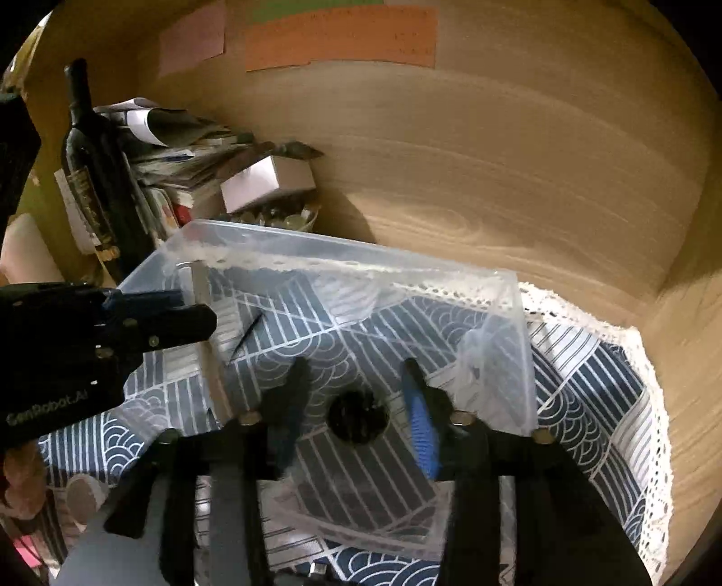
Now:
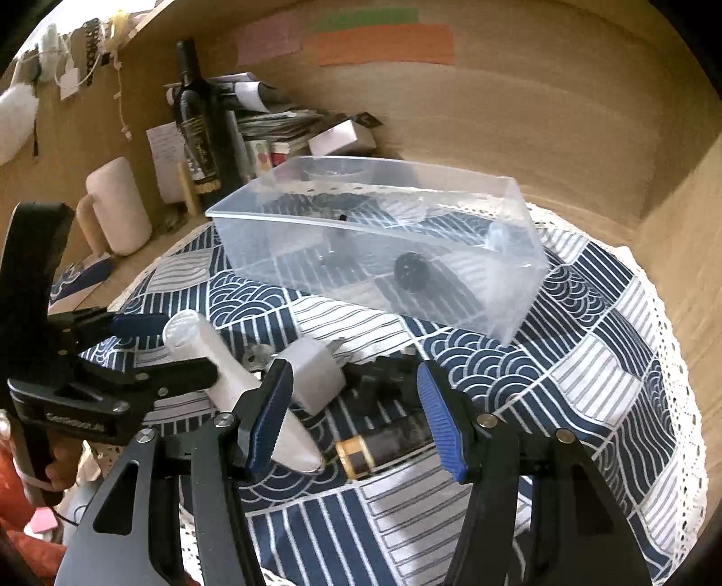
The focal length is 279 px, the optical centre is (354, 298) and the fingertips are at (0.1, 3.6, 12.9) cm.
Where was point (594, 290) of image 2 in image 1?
[592, 429]
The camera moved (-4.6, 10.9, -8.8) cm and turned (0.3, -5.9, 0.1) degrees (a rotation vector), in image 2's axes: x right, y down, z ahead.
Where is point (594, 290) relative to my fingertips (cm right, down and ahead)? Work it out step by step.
Same point in image 1: (592, 429)
Lens distortion: too large to triangulate
Estimated depth ≈ 20.7 cm
Right of the camera ≈ 24.6 cm
Down from the camera ≈ -0.8 cm
Offset = (right, down, depth) − fingertips = (24.6, -0.8, 20.7) − (0.1, 3.6, 12.9) = (24.5, -4.4, 7.8) cm
If I closed now, would that point be between the fingertips? no
